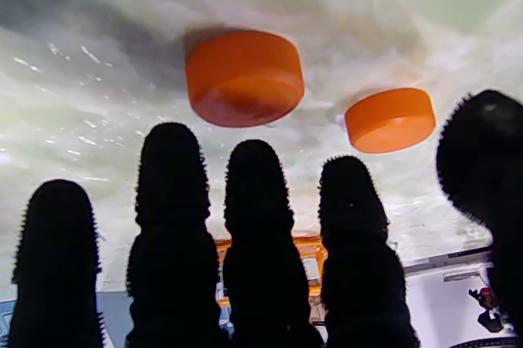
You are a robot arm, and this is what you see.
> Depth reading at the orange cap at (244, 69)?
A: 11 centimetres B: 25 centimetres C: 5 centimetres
A: 11 centimetres
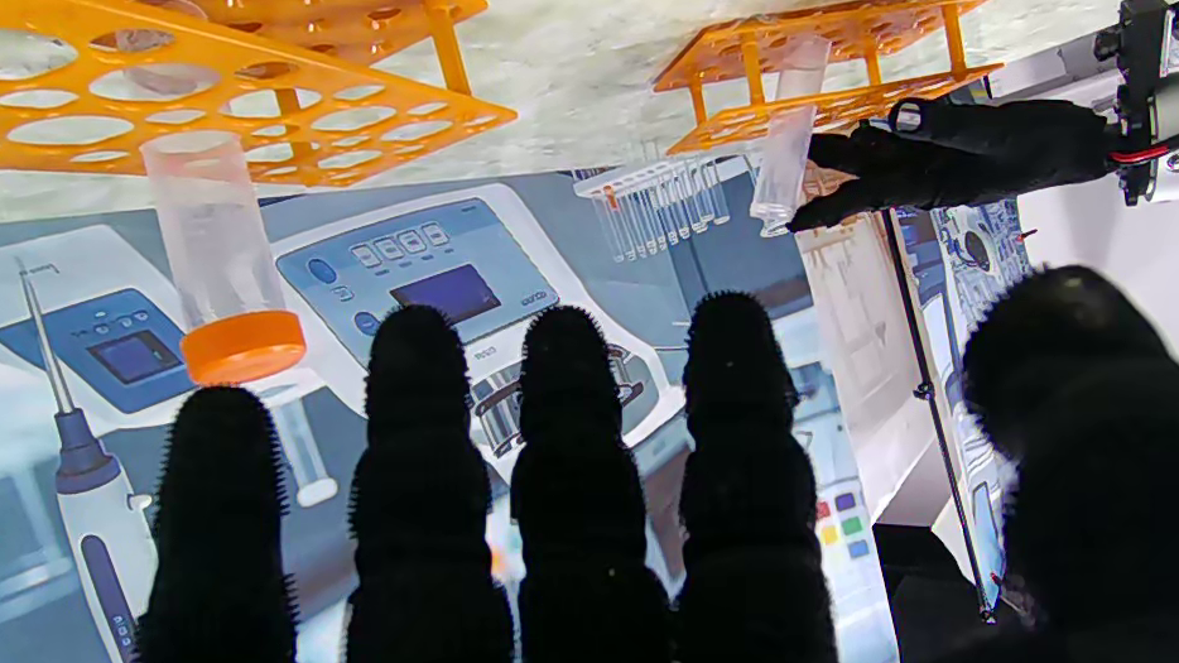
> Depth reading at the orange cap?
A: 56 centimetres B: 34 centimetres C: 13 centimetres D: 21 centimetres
D: 21 centimetres
